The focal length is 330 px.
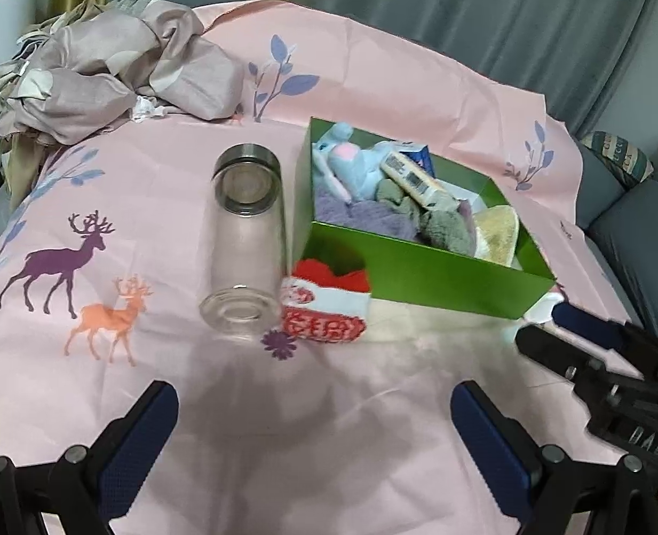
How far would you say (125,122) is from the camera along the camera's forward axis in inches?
13.88

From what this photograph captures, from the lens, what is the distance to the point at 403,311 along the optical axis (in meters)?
0.29

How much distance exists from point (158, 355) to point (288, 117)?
18.35 inches

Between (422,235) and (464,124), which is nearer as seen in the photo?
(422,235)

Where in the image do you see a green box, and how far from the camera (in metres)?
(423, 274), 0.266 metres

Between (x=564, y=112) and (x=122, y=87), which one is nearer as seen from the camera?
(x=122, y=87)

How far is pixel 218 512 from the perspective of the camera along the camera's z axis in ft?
0.44

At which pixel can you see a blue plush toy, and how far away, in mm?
[348,157], 295 mm

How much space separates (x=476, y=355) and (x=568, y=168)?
27.97 inches

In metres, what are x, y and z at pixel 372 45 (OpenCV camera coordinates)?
(0.080, -0.396, 0.483)

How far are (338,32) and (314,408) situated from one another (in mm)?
568

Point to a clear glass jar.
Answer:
(244,240)

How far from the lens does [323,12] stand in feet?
1.50

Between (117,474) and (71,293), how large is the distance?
0.19 meters

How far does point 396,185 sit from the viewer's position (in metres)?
0.31

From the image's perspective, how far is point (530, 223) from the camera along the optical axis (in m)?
0.55

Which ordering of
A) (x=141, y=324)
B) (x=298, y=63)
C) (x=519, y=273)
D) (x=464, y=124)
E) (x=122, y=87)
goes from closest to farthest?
(x=141, y=324), (x=519, y=273), (x=122, y=87), (x=298, y=63), (x=464, y=124)

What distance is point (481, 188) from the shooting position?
0.43m

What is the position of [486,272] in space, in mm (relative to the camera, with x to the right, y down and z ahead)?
(139, 3, 267)

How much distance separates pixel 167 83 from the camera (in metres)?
0.37
